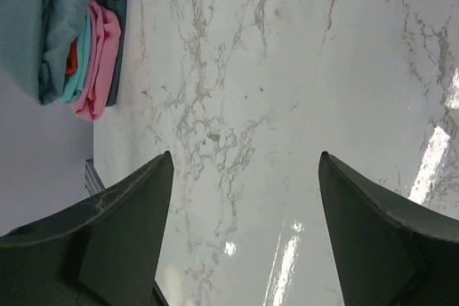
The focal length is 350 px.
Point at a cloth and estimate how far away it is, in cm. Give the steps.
Location: (87, 107)
Endpoints: (88, 119), (106, 9)
Size in the image = √((106 - 88)² + (119 - 9)²) = 111 px
True size ≈ 18.7 cm
Depth = focal length · true size / size in the image = 350 · 18.7 / 111 = 59.0 cm
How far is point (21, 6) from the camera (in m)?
0.494
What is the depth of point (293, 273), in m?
0.276
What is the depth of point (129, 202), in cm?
9.6
